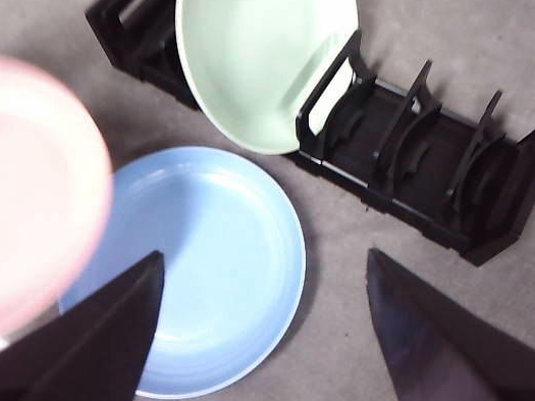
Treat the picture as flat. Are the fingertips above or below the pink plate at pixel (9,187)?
below
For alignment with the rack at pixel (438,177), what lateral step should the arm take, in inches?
right: 6.1 in
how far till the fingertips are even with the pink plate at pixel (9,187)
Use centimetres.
~20.8 cm
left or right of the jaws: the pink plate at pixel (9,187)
left
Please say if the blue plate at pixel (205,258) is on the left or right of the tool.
left
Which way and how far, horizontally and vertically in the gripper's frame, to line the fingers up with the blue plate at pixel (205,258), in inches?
left: 1.9 in; down: 6.0 in
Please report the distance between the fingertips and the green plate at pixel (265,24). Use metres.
~0.311 m
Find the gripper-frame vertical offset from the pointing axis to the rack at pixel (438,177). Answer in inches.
down: 3.7 in
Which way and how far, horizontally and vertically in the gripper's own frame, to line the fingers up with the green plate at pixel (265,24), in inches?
right: 0.1 in; up: 1.3 in
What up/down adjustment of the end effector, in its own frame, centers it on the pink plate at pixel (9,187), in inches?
down: 2.9 in
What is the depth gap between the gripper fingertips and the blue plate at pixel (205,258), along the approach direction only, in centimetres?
~22.7 cm
